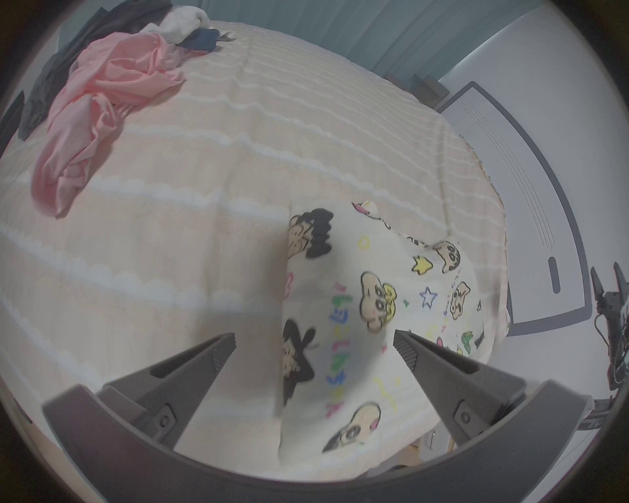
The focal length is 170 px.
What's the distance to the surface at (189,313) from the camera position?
9.7 cm
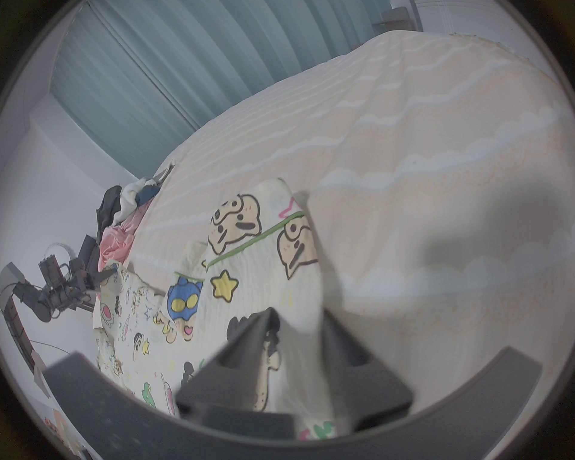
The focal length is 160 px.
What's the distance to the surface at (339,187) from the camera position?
11.2 cm
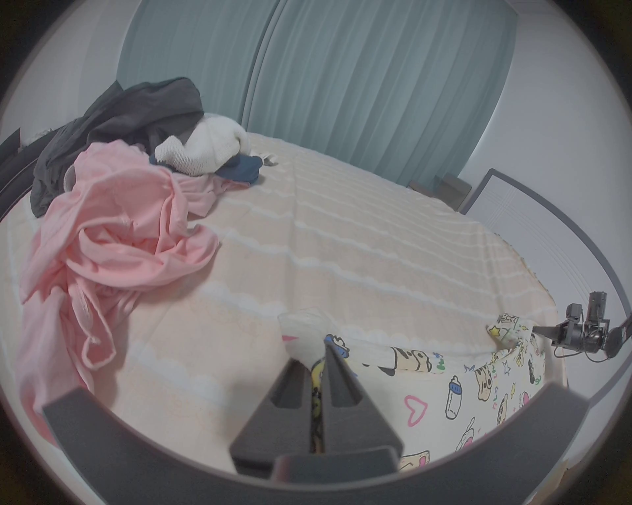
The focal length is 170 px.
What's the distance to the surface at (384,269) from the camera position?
24.8 cm
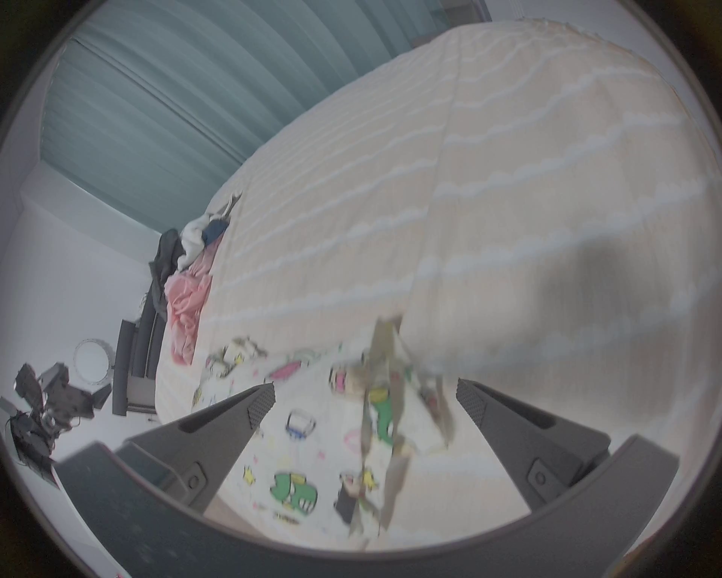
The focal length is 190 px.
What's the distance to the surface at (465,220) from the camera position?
15.6 cm
